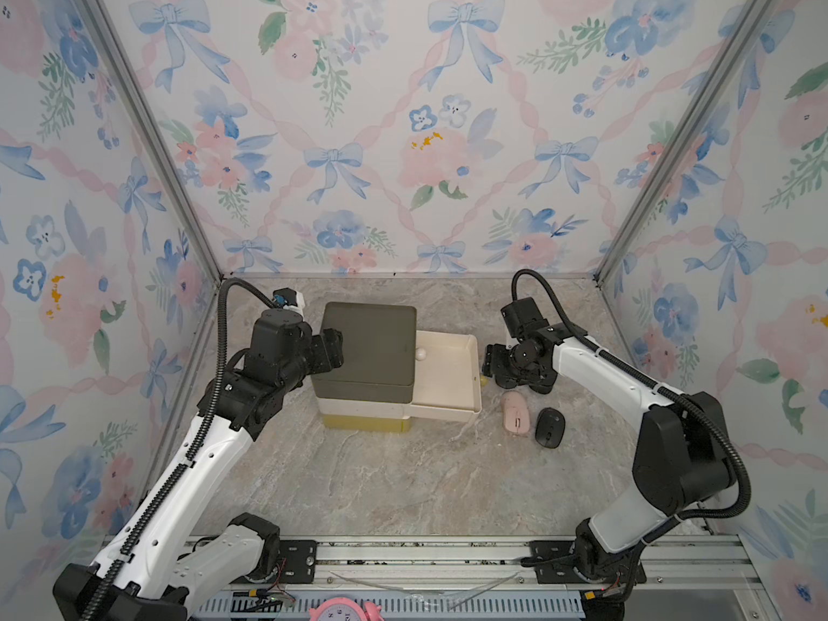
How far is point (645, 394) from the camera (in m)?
0.503
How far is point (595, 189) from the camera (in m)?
1.051
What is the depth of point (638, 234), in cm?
111.1
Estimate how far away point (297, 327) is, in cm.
54.8
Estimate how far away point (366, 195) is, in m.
1.067
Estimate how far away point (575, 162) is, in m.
0.994
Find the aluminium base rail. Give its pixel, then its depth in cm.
(680, 564), 76.9 cm
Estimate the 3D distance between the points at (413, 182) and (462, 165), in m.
0.128
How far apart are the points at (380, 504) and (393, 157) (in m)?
0.794
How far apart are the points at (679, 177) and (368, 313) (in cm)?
80.5
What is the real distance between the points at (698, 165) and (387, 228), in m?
0.743
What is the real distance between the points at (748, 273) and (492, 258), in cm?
60.4
